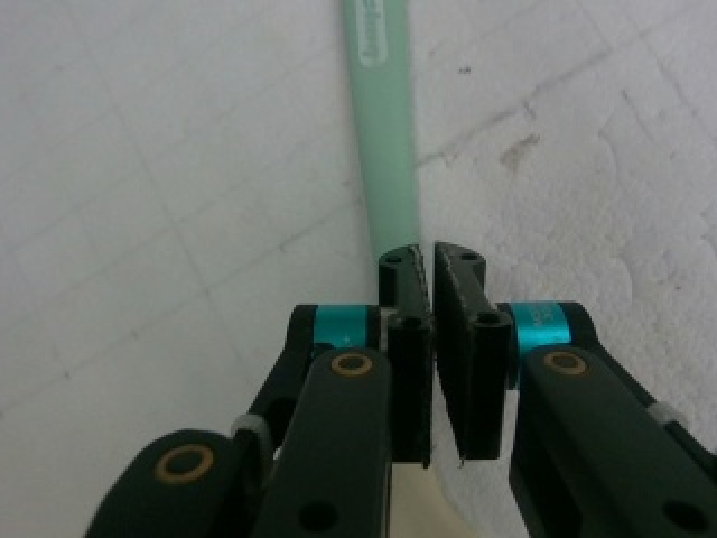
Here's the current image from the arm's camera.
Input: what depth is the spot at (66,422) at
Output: Estimated at 14.1 centimetres.
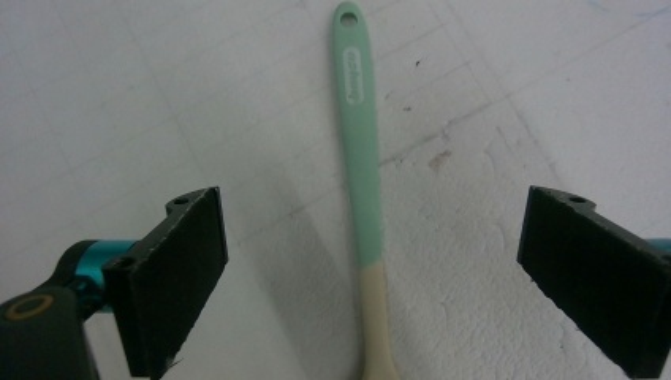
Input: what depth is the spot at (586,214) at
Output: Estimated at 7.3 centimetres.
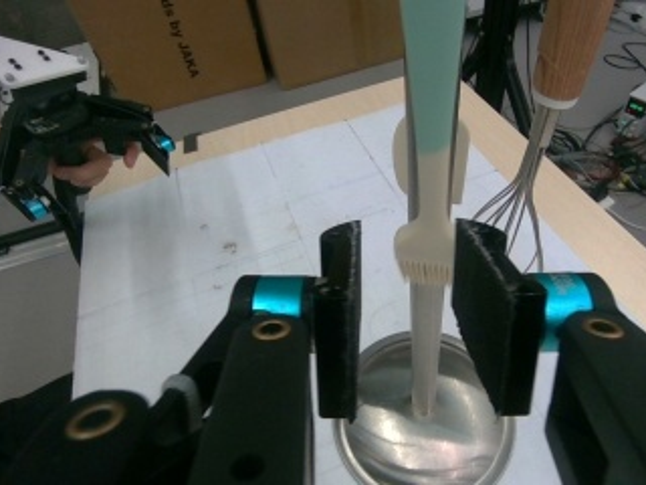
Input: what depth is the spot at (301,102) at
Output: Estimated at 190.0 centimetres.
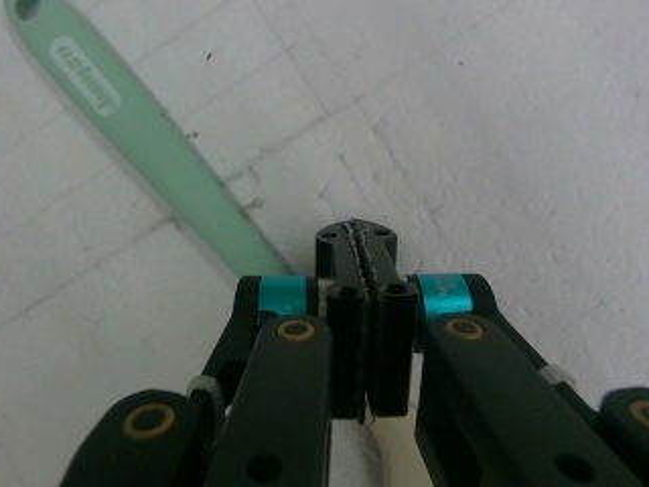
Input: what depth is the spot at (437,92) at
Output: Estimated at 11.1 centimetres.
